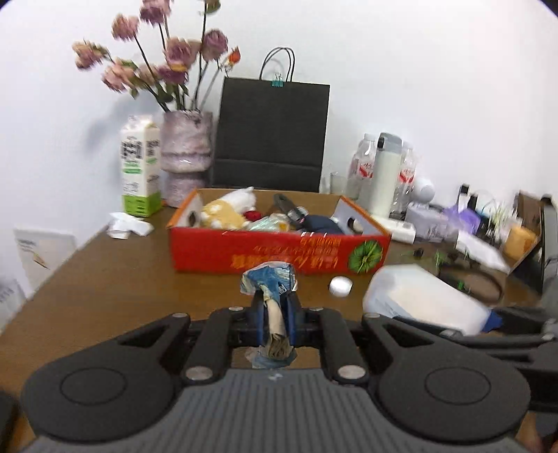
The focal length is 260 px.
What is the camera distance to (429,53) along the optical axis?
562 mm

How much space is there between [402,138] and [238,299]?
2.185 ft

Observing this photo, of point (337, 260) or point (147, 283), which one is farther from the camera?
point (337, 260)

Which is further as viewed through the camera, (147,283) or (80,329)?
(147,283)

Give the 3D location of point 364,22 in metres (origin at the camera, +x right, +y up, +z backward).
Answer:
(0.251, 0.609, -0.533)

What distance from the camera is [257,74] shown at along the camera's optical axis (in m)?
0.60

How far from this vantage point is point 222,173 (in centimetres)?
59.4

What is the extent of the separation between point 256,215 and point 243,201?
0.118 ft

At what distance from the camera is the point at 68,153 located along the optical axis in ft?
2.09

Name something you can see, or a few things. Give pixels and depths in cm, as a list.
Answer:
- crumpled blue-and-white wrapper (270,279): 13.8 cm
- red box (279,251): 35.8 cm

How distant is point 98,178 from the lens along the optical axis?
0.68 m

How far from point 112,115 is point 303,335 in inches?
32.48

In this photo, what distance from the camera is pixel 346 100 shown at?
2.082 ft

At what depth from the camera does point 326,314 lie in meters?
0.10

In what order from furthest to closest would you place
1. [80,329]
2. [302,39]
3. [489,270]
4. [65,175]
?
[65,175], [302,39], [489,270], [80,329]

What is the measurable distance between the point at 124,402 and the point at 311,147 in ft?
1.96

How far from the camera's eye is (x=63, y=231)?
742mm

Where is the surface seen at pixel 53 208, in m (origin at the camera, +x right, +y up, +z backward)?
(-0.836, 0.094, -0.704)
